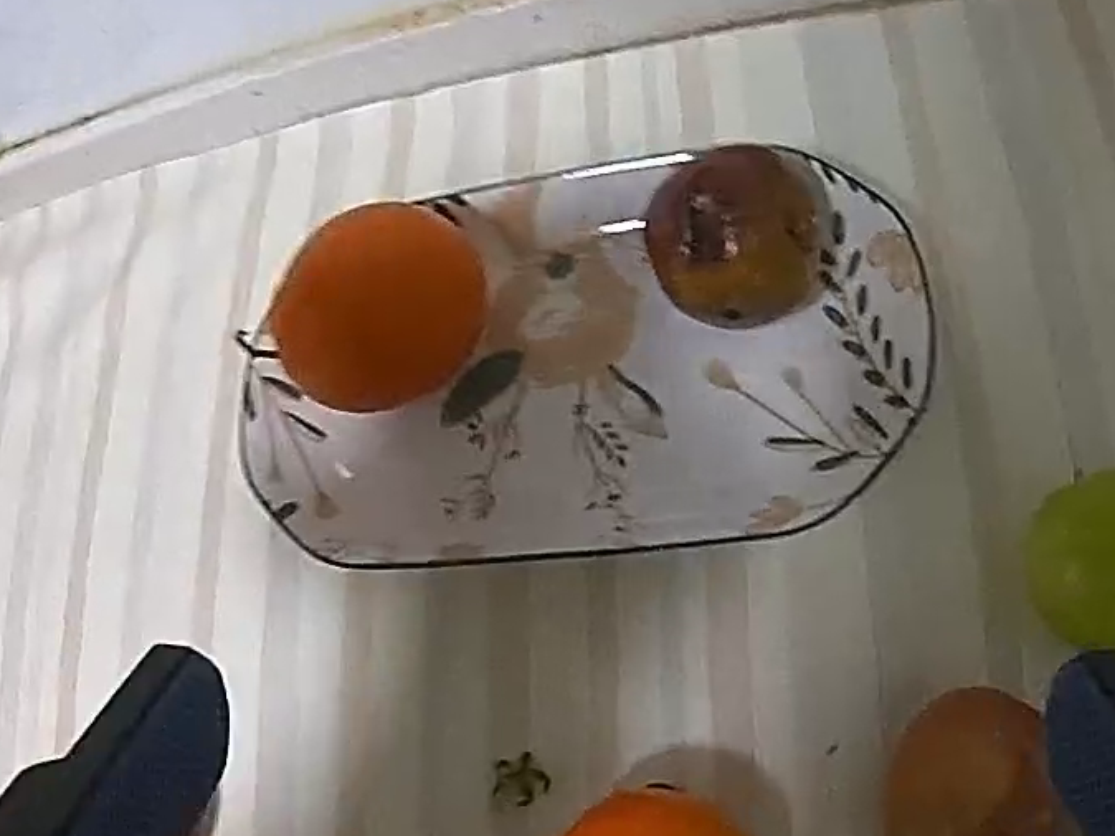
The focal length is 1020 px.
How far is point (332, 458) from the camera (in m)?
0.405
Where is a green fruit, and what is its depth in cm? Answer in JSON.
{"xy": [1107, 580], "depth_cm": 28.4}
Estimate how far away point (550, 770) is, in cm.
34.4
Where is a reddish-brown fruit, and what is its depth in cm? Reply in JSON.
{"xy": [740, 233], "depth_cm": 33.6}
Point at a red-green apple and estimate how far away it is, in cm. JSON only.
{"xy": [975, 820], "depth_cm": 25.2}
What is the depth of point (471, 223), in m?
0.421
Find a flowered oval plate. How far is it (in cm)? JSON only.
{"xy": [592, 519], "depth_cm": 36.1}
